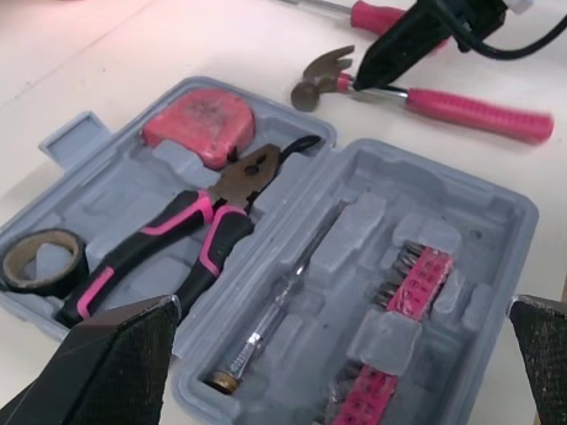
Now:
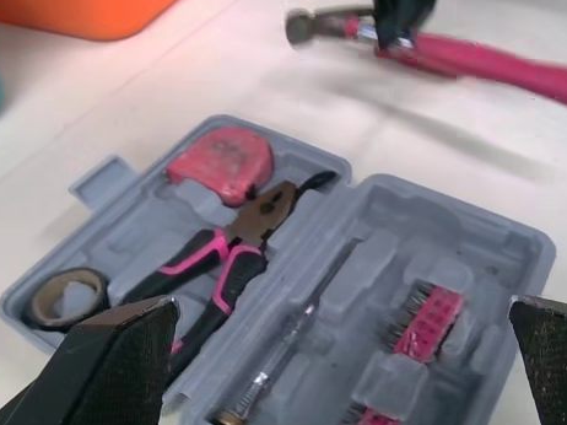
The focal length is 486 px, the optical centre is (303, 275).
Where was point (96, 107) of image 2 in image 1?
[61, 66]
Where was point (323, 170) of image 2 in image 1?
[307, 134]
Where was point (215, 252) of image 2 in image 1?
[199, 213]
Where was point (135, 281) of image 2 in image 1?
[115, 242]
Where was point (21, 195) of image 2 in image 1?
out of view
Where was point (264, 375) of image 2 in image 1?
[257, 335]
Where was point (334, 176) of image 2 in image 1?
[318, 140]
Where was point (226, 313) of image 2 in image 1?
[214, 274]
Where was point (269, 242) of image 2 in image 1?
[255, 204]
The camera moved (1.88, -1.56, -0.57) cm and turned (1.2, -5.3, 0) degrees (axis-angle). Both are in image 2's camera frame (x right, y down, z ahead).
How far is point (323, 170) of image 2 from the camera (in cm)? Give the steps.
Match in image 1: (307, 134)
Lens distortion: small
Corrected for the turn = (307, 134) rotated by (-1.2, 5.3, 0) degrees = (352, 144)
Parallax in x = 352 - 323 = 29 px
Pixels from centre = 352 - 303 = 49 px
Depth = (focal length * move right - pixels from centre * move ahead) / parallax = (486 * 1.88 - 49 * (-0.57)) / 29 = (913.68 - (-27.93)) / 29 = 941.61 / 29 = 32.5 cm
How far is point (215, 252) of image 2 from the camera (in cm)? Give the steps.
Match in image 1: (199, 213)
Lens distortion: small
Corrected for the turn = (199, 213) rotated by (-1.2, 5.3, 0) degrees = (245, 224)
Parallax in x = 245 - 215 = 30 px
Pixels from centre = 245 - 303 = -58 px
Depth = (focal length * move right - pixels from centre * move ahead) / parallax = (486 * 1.88 - (-58) * (-0.57)) / 30 = (913.68 - 33.06) / 30 = 880.62 / 30 = 29.4 cm
